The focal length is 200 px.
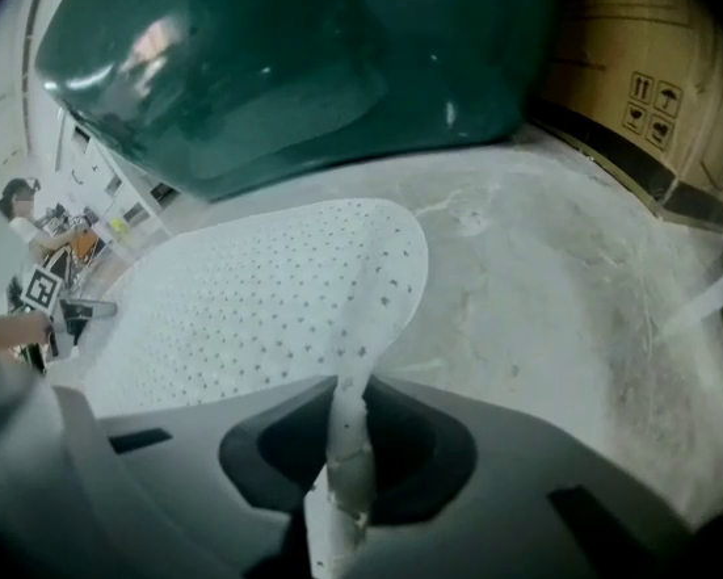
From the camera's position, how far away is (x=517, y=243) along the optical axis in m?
0.151

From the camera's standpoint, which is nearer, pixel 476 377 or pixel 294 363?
pixel 476 377

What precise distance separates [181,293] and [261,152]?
0.841 feet

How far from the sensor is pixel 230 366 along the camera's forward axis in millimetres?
137

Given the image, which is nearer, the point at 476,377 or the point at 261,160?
the point at 476,377

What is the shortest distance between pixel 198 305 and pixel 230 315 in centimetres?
5.6

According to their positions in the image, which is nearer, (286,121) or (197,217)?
(286,121)

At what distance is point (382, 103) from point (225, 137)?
0.258m

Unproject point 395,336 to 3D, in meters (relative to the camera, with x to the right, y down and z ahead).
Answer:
(0.023, 0.032, 0.132)

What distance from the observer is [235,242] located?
213mm

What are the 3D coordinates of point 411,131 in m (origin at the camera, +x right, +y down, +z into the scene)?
(0.078, -0.236, 0.246)

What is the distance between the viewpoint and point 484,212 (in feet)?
0.590

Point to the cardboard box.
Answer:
(639, 68)

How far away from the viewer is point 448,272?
151mm

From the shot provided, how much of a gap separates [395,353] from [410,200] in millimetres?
171

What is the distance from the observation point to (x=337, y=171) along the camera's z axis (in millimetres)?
298

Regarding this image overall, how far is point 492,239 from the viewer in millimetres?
159

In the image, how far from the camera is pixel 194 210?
0.398 meters
